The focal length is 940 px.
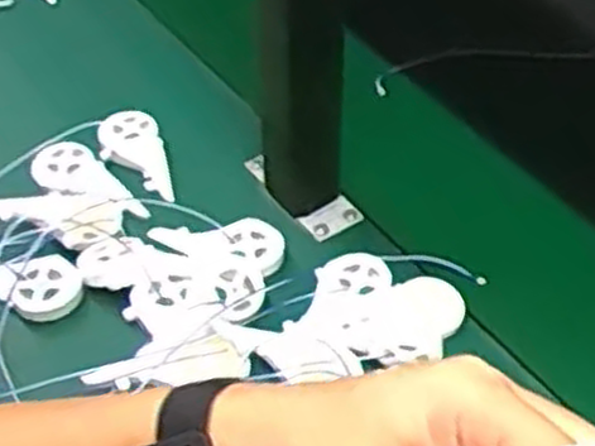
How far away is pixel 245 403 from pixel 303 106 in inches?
13.76

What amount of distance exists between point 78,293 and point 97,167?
5.05 inches

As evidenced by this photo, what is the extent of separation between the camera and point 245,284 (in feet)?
1.996

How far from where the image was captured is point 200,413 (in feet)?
1.097

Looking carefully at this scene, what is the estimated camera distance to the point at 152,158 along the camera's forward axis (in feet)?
2.368

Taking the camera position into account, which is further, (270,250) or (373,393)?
(270,250)

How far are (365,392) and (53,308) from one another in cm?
35.1

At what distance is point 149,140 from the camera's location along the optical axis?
72.9 cm

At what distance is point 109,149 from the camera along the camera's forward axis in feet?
2.356

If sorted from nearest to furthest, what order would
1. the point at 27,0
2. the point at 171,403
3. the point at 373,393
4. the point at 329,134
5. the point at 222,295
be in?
the point at 373,393
the point at 171,403
the point at 222,295
the point at 329,134
the point at 27,0

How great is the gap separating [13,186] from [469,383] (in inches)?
18.71

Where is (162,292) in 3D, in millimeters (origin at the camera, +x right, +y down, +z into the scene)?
(-86, 44, 610)

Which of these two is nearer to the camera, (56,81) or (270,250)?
(270,250)

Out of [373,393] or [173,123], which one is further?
[173,123]

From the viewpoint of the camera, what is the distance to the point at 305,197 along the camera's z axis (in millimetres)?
684

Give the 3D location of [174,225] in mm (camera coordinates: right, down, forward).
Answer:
(-85, 2, 665)

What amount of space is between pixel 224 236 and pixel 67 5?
363mm

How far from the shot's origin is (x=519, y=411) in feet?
0.949

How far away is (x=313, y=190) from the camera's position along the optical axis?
2.232 feet

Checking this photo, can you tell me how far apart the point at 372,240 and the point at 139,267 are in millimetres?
162

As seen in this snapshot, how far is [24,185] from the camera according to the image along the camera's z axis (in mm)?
694

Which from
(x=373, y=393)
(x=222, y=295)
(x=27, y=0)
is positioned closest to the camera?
(x=373, y=393)

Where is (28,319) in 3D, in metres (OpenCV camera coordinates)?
(-0.169, 0.061, 0.610)
